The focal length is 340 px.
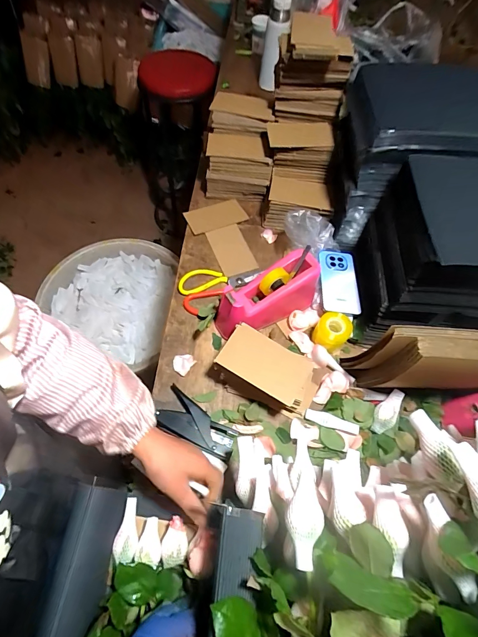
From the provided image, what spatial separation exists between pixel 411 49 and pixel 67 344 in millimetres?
1396

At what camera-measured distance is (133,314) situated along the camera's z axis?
116.0 cm

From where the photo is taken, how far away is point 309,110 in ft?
2.456

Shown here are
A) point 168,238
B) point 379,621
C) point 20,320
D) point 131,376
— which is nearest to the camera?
point 379,621

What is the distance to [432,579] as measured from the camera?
32.1 centimetres

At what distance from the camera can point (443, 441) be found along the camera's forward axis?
337mm

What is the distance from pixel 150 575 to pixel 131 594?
32 mm

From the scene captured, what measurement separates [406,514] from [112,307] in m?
1.045

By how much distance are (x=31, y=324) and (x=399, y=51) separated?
139.9 centimetres

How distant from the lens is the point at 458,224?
699 mm

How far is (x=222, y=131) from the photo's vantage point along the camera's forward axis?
0.791 m

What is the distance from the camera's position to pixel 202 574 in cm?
41.4

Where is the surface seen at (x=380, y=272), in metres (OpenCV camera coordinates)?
(0.245, -0.081, 0.610)

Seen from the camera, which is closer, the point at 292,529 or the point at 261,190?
the point at 292,529

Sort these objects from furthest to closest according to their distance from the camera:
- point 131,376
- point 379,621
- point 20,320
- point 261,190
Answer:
point 261,190 > point 131,376 > point 20,320 > point 379,621

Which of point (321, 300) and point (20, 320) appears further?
point (321, 300)

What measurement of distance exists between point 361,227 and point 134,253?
2.884ft

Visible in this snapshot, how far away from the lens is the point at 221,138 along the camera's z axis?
0.777 m

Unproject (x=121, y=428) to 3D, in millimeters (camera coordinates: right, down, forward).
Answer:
(-144, 133, 411)

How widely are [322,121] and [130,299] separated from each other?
79.8 cm

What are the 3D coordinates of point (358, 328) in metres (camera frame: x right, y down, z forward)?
(0.227, 0.019, 0.667)

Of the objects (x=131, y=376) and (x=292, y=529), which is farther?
(x=131, y=376)

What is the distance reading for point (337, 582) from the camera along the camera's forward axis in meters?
0.275
